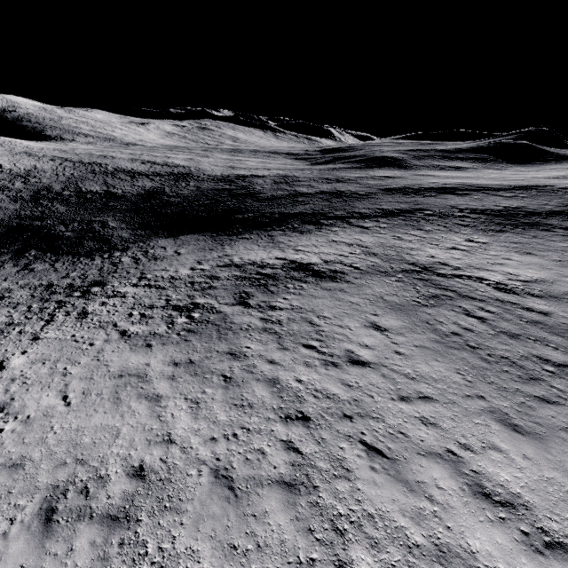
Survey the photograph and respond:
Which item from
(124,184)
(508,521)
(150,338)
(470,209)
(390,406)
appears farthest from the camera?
(124,184)

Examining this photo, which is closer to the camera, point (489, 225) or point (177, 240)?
point (489, 225)

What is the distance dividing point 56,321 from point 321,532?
20.8 m

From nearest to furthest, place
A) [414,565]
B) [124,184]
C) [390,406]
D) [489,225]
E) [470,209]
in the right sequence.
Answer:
[414,565] < [390,406] < [489,225] < [470,209] < [124,184]

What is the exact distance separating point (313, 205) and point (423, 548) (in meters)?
43.9

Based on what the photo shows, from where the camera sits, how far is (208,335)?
48.0 feet

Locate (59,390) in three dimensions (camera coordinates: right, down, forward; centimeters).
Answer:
(-907, 428, 1145)

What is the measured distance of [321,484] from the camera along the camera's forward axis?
7.01m

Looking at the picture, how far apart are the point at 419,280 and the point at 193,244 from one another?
27640mm

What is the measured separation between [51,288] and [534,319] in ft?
121

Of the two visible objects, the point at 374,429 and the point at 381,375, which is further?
the point at 381,375

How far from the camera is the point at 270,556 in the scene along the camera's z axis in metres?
5.68

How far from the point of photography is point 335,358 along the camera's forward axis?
11820 millimetres

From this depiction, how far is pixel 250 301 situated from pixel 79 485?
1214 centimetres

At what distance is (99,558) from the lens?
5.83 metres

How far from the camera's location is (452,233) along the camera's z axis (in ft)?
92.2

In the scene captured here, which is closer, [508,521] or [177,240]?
[508,521]

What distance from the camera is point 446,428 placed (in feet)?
27.2

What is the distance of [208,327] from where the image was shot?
51.2ft

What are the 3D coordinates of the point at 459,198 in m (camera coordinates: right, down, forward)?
(25.23, -12.33, 40.88)

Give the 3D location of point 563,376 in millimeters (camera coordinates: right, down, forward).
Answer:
(9767, 3245, 9938)

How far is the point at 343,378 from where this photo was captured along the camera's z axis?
10.6 m

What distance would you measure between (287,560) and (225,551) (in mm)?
1286
